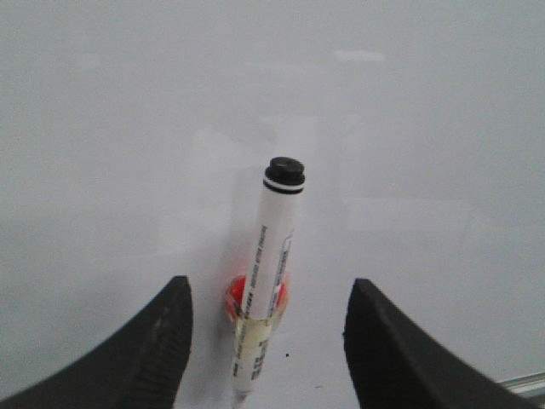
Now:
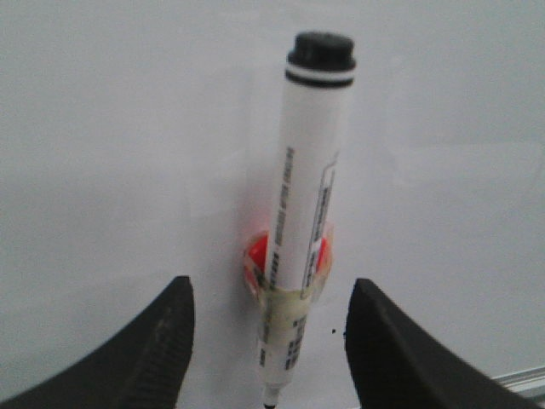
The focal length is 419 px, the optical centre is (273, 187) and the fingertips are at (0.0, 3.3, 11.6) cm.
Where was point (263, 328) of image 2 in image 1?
[238, 347]
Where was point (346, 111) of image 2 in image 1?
[298, 206]
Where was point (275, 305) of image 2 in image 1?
[247, 330]
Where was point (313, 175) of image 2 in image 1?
[277, 243]
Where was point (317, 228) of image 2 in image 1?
[278, 277]
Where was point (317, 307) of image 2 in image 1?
[275, 334]
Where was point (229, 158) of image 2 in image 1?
[220, 224]
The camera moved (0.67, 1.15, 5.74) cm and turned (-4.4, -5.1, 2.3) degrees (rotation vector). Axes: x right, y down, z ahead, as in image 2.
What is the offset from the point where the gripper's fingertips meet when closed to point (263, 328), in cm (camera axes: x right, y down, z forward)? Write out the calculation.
Match in image 1: (238, 347)
Lens distortion: small
Corrected for the turn = (238, 347) rotated by (4.4, 5.1, -2.3) degrees = (281, 311)
Disparity in x = 281 − 263 = 18 px
Pixels from centre = 281 − 273 = 8 px
Depth = (focal length × move right − pixels from centre × move ahead) / disparity = (419 × 0.67 − 8 × 5.74) / 18 = (280.73 − 45.92) / 18 = 234.81 / 18 = 13.0 cm
Right of the camera = (x − centre x) × depth / focal length = (263 − 273) × 13.0 / 419 = -0.3 cm
Down from the camera = (y − centre y) × depth / focal length = (328 − 187) × 13.0 / 419 = 4.4 cm
Offset = (right, down, depth) − fingertips = (-0.3, 4.4, 13.0) − (0.0, 3.3, 11.6) = (-0.3, 1.1, 1.4) cm
Between the fingers? maybe
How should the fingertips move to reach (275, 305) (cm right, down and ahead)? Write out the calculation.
Match in image 1: (247, 330)
Lens distortion: small, but the parallax is too slight for a reliable depth
Estimated depth ≈ 12.2 cm
Right of the camera = (x − centre x) × depth / focal length = (275 − 273) × 12.2 / 419 = 0.1 cm
Down from the camera = (y − centre y) × depth / focal length = (305 − 187) × 12.2 / 419 = 3.4 cm
Offset = (right, down, depth) − fingertips = (0.1, 3.4, 12.2) − (0.0, 3.3, 11.6) = (0.1, 0.1, 0.6) cm
Between the fingers? yes
